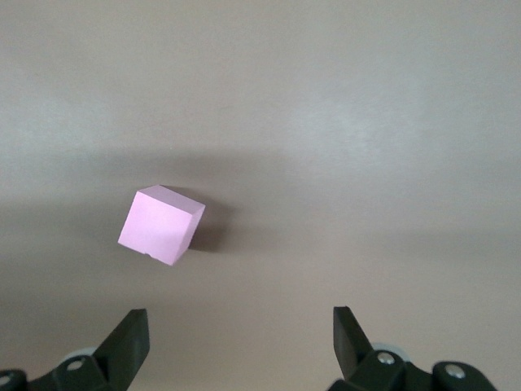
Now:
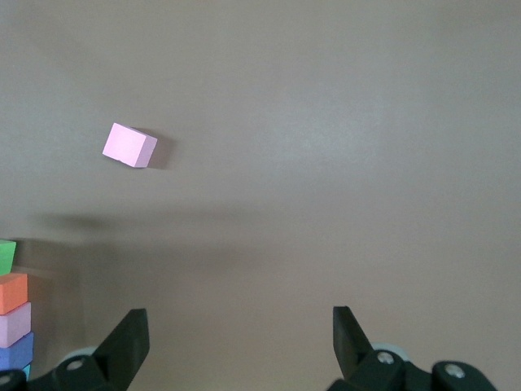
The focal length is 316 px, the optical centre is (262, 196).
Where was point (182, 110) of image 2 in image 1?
[246, 161]
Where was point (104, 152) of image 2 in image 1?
[121, 241]
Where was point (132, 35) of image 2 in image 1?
[166, 37]
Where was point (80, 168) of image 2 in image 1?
[86, 244]
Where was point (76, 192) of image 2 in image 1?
[82, 279]
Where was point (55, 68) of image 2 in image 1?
[45, 91]
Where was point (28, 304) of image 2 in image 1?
out of view
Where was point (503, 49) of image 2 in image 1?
out of view
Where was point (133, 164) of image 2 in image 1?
[172, 260]
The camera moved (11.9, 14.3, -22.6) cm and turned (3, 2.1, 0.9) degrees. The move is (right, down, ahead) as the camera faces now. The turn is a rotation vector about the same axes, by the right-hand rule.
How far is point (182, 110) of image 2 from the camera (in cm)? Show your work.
Match in image 1: (246, 161)
Lens distortion: small
Without the rotation = (246, 161) rotated by (-3, -2.1, -0.9) degrees = (234, 178)
Disparity in y = 178 - 110 = 68 px
Pixels from centre = 178 - 196 = -18 px
Depth = (focal length * move down - pixels from centre * move ahead) / disparity = (316 * 14.3 - (-18) * (-22.6)) / 68 = (4518.8 - 406.8) / 68 = 4112 / 68 = 60.5 cm
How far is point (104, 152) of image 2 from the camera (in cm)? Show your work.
Match in image 1: (121, 241)
Lens distortion: small
Without the rotation = (121, 241) rotated by (-3, -2.1, -0.9) degrees = (106, 261)
Disparity in y = 261 - 152 = 109 px
Pixels from centre = 261 - 196 = 65 px
Depth = (focal length * move down - pixels from centre * move ahead) / disparity = (316 * 14.3 - 65 * (-22.6)) / 109 = (4518.8 - (-1469)) / 109 = 5987.8 / 109 = 54.9 cm
